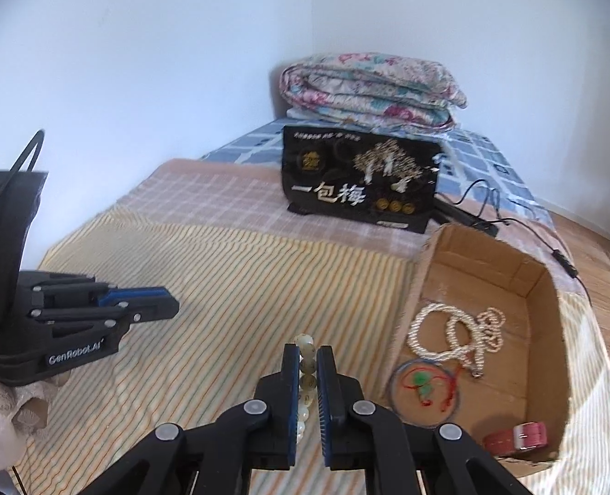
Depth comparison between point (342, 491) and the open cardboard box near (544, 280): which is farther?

the open cardboard box near (544, 280)

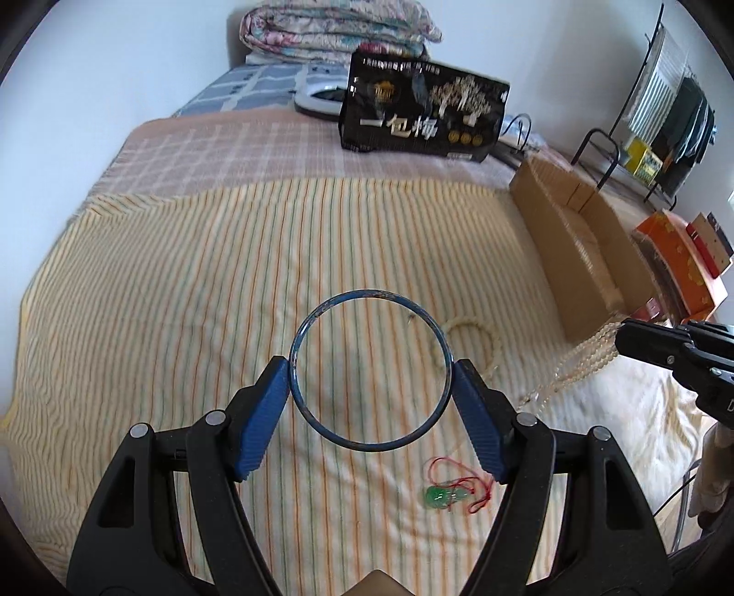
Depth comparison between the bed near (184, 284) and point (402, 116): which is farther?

point (402, 116)

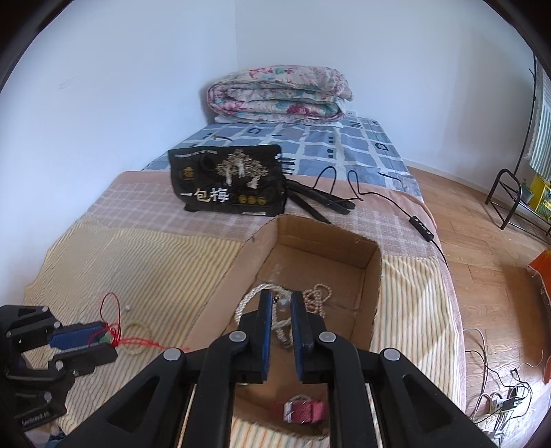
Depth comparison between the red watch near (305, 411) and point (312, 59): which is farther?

point (312, 59)

